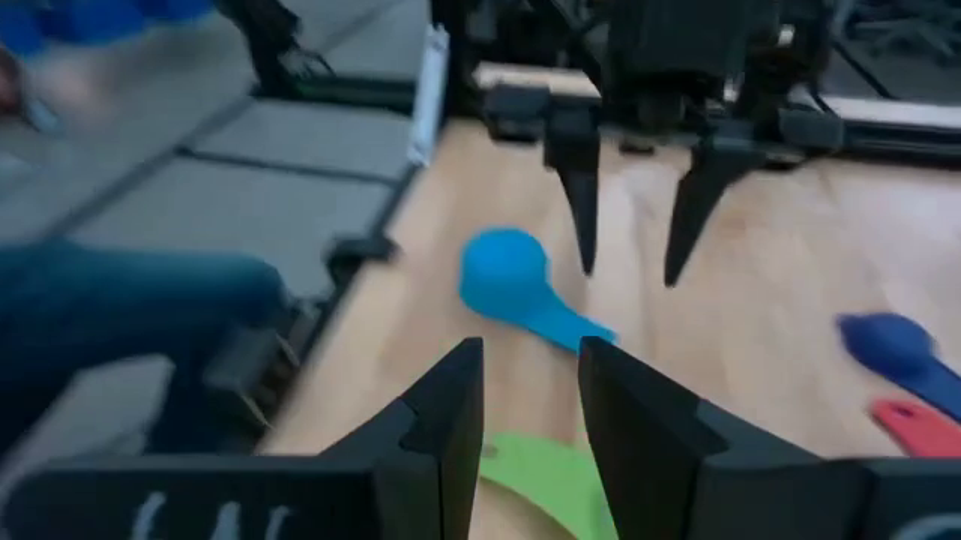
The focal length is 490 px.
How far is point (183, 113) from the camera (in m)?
2.443
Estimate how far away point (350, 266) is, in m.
0.410
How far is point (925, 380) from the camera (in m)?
0.323
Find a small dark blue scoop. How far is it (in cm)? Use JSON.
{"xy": [889, 342], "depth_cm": 32.5}
